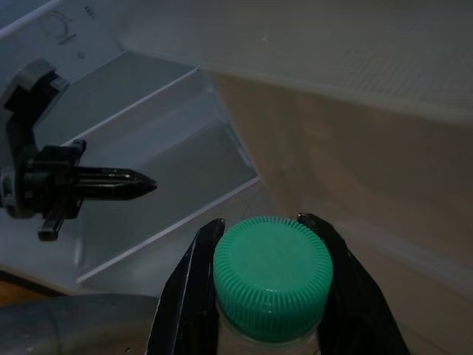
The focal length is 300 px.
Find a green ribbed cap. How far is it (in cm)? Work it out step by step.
Pixel: (273, 264)
Edges: (213, 279), (331, 279)
Size in the image = 331 - 213 = 118 px
True size ≈ 2.7 cm
Depth = focal length * true size / size in the image = 300 * 2.7 / 118 = 6.9 cm
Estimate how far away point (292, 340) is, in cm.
6.7
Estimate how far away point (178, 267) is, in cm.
7.6
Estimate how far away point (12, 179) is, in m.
0.234
